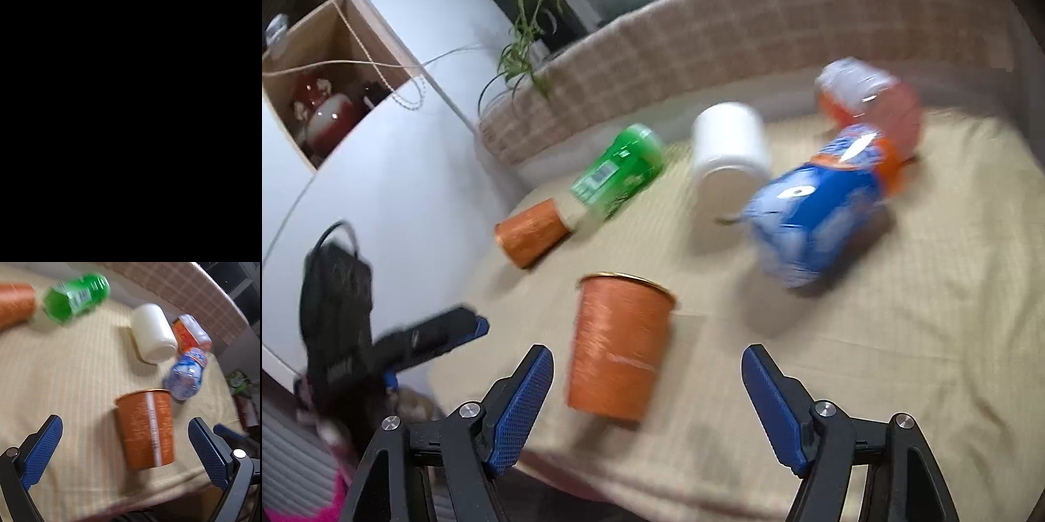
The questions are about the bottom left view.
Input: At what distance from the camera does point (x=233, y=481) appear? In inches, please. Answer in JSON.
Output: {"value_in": 2.2}
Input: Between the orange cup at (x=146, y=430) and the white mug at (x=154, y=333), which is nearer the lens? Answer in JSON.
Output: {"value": "orange cup"}
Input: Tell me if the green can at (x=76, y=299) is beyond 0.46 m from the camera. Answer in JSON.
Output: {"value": false}
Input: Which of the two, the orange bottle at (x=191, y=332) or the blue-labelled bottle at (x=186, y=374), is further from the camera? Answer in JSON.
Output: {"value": "orange bottle"}
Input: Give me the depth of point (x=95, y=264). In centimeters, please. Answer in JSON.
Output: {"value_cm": 28.4}
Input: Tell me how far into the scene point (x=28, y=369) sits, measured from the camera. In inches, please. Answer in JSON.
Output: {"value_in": 7.0}
